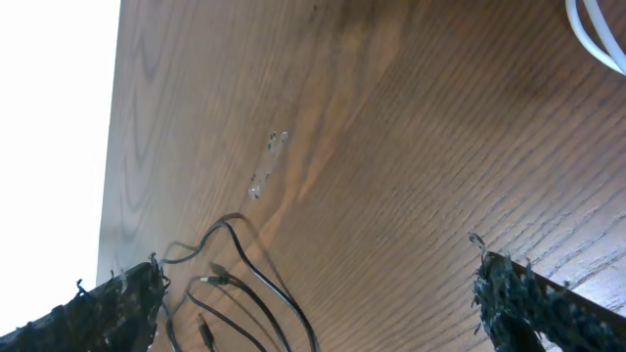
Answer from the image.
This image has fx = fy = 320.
**Tell me the distance between the point at (350, 116) and the point at (296, 64).
(A) 0.03 metres
(B) 0.02 metres
(C) 0.04 metres
(D) 0.06 metres**
D

**Looking at this photo, what's the depth of the point at (536, 80)?
(A) 1.42 metres
(B) 0.31 metres
(C) 0.14 metres
(D) 0.66 metres**
C

**So how far away from us is the point at (350, 116) in this picture?
(A) 0.45 metres
(B) 0.21 metres
(C) 2.00 metres
(D) 0.95 metres**
B

**Tell me the distance from the viewpoint to the point at (203, 279).
(A) 0.40 metres
(B) 1.48 metres
(C) 0.77 metres**
A

**What is the distance between the point at (380, 230) and the point at (536, 80), measured point to point?
(A) 0.12 metres
(B) 0.26 metres**
A

**Could you work out the distance between the point at (250, 80) and the point at (203, 279)?
(A) 0.53 metres
(B) 0.27 metres**
B

